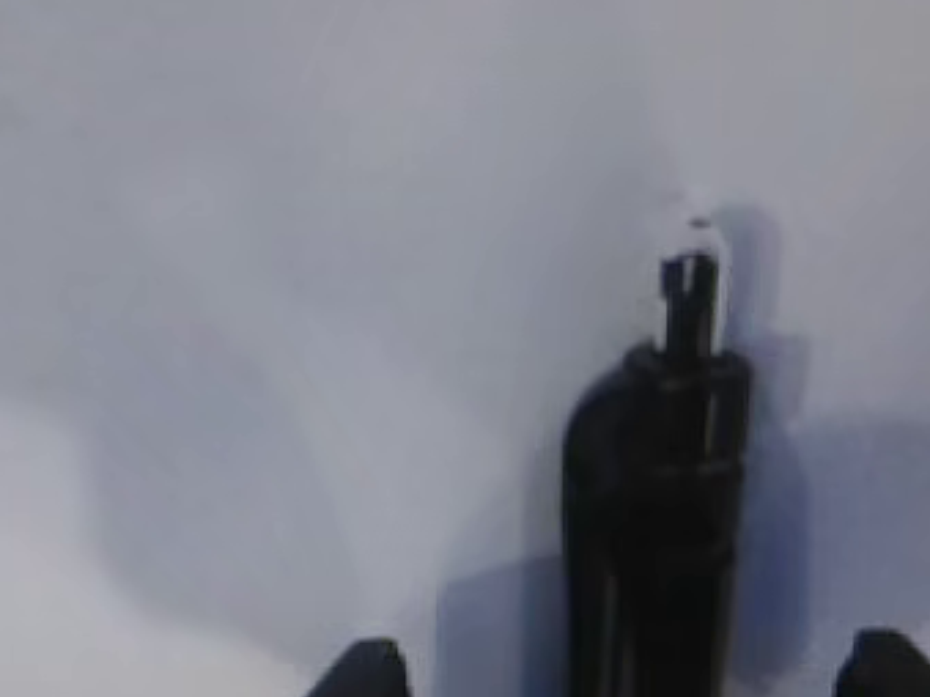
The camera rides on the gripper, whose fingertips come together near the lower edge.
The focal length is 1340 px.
Work out how far the pen is from the camera's viewpoint. Roughly is fine. Reply in plain English.

The pen sits about 5 in away.

